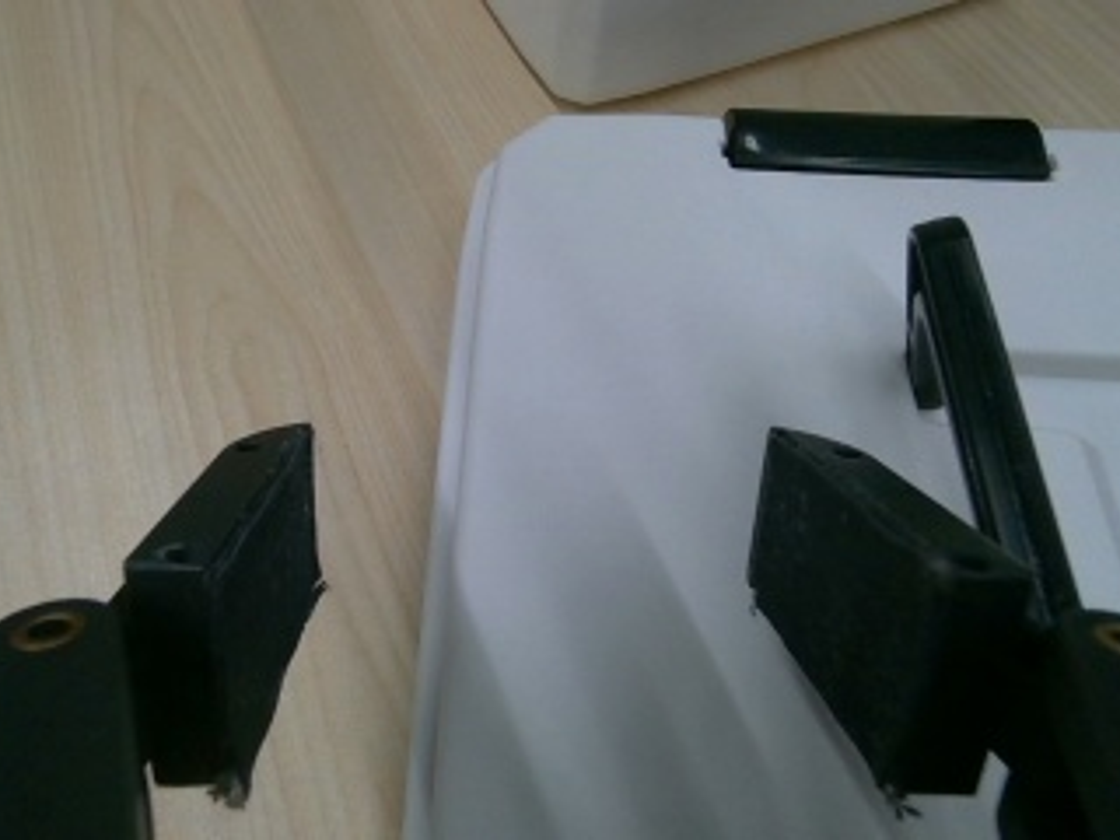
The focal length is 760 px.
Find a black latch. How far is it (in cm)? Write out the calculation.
Location: (880, 145)
Opposite edges: (726, 139), (1044, 150)
Apparent size = √((1044 - 726)² + (150 - 139)²) = 318 px
Physical size ≈ 6.8 cm
Depth = focal length · physical size / apparent size = 760 · 6.8 / 318 = 16.3 cm
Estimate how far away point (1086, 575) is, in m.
0.13
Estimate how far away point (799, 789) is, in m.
0.11
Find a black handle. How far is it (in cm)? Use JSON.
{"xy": [981, 404], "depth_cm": 10.2}
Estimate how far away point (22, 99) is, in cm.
21.8
